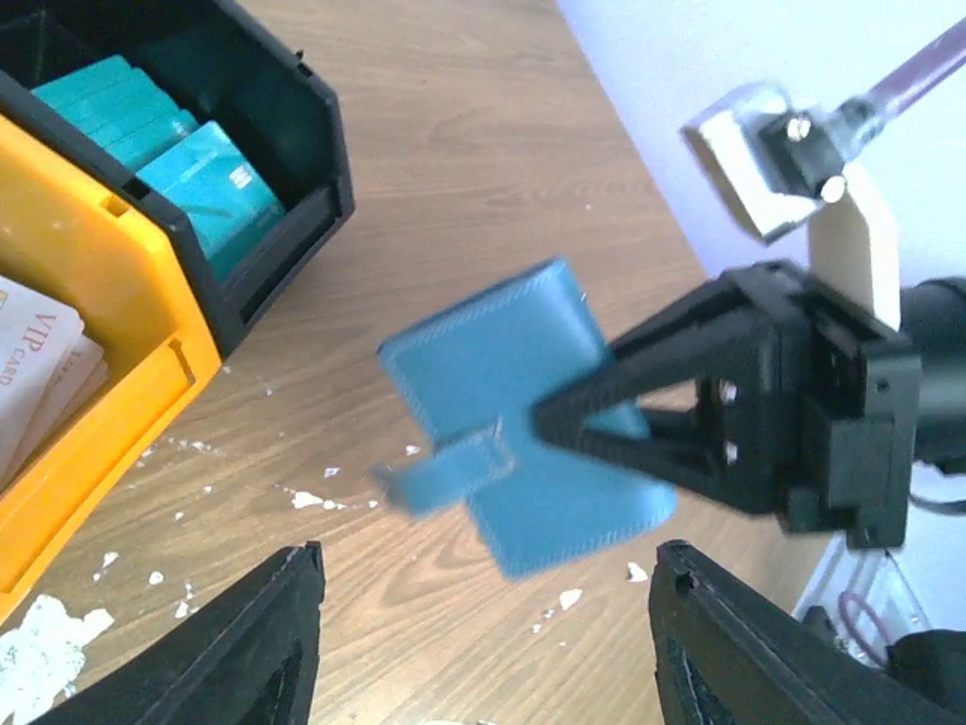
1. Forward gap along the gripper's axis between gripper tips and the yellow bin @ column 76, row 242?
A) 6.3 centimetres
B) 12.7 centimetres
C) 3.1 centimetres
B
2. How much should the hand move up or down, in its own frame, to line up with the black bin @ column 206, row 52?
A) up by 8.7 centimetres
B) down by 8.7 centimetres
A
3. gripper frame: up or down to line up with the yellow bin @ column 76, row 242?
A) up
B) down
A
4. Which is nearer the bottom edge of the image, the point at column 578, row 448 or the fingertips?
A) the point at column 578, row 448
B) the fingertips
B
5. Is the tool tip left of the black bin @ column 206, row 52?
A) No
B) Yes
A
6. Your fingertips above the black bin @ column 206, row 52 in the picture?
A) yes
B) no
B
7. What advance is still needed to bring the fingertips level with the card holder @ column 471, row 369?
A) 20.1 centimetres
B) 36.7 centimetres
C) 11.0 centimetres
C
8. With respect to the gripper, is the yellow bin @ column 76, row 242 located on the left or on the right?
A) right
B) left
B
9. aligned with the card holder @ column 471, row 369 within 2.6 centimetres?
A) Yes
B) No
A
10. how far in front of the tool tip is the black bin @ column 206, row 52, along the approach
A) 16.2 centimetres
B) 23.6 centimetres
B
